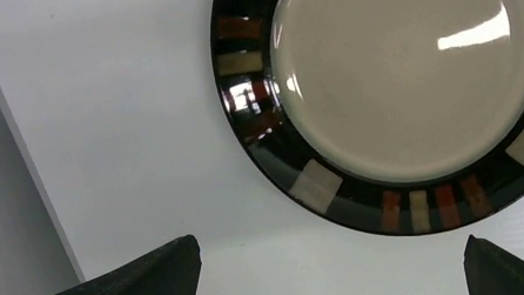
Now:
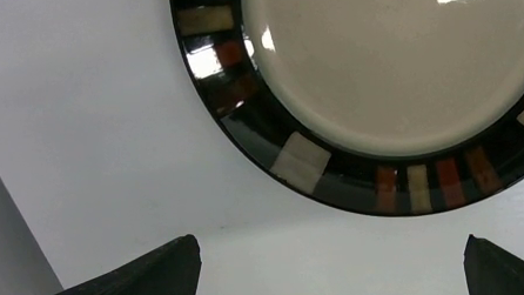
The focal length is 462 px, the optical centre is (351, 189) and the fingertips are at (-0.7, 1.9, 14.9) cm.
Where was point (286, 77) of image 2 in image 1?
[305, 111]
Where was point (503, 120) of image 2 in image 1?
[494, 152]
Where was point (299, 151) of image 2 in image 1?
[314, 175]
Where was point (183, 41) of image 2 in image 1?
[220, 80]
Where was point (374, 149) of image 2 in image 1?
[380, 176]
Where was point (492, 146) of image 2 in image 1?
[484, 174]
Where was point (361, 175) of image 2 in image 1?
[368, 199]
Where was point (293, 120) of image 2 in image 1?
[310, 149]
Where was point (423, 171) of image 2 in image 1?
[423, 195]
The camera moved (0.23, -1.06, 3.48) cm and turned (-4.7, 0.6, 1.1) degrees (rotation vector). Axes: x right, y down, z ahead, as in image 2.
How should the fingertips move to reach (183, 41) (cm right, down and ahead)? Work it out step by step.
Match in image 1: (220, 80)
Lens distortion: small
Corrected for the turn = (220, 80) rotated by (4.7, -0.6, -1.1) degrees = (209, 41)
Parallax in x = 209 - 183 = 26 px
Pixels from centre = 209 - 351 = -142 px
Depth = (focal length * move right - pixels from centre * move ahead) / parallax = (462 * 0.23 - (-142) * 3.48) / 26 = (106.26 - (-494.16)) / 26 = 600.42 / 26 = 23.1 cm
Right of the camera = (x - centre x) * depth / focal length = (183 - 351) * 23.1 / 462 = -8.4 cm
Down from the camera = (y - centre y) * depth / focal length = (41 - 189) * 23.1 / 462 = -7.4 cm
Offset = (right, down, depth) - fingertips = (-8.4, -7.4, 23.1) - (-0.7, 1.9, 14.9) = (-7.7, -9.3, 8.2) cm
Would the fingertips close on that exact spot? no
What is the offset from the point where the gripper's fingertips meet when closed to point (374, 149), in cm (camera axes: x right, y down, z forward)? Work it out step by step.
Match in image 1: (380, 176)
Lens distortion: small
Corrected for the turn = (380, 176) rotated by (4.7, -0.6, -1.1) degrees = (375, 137)
Parallax in y = 137 - 149 = -12 px
Pixels from centre = 137 - 189 = -52 px
Depth = (focal length * move down - pixels from centre * move ahead) / parallax = (462 * (-1.06) - (-52) * 3.48) / (-12) = (-489.72 - (-180.96)) / (-12) = -308.76 / (-12) = 25.7 cm
Right of the camera = (x - centre x) * depth / focal length = (374 - 351) * 25.7 / 462 = 1.3 cm
Down from the camera = (y - centre y) * depth / focal length = (149 - 189) * 25.7 / 462 = -2.2 cm
Offset = (right, down, depth) - fingertips = (1.3, -2.2, 25.7) - (-0.7, 1.9, 14.9) = (2.0, -4.1, 10.8) cm
Would the fingertips close on that exact spot? no
